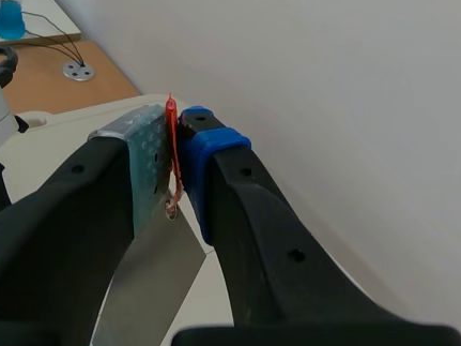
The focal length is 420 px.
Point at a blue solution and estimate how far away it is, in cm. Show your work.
Position in the image: (10, 27)
Opposite edges: (10, 0), (10, 39)
Size in the image = 39 − 0 = 39 px
Physical size ≈ 9.5 cm
Distance from the camera = focal length × physical size / size in the image = 420 × 9.5 / 39 = 102.3 cm
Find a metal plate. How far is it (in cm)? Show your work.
Position in the image: (81, 73)
Opposite edges: (62, 68), (94, 75)
Size in the image = √((94 − 62)² + (75 − 68)²) = 33 px
Physical size ≈ 7.6 cm
Distance from the camera = focal length × physical size / size in the image = 420 × 7.6 / 33 = 96.7 cm
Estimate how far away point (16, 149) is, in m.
0.508
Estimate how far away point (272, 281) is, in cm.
6.0
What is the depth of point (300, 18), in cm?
63.9
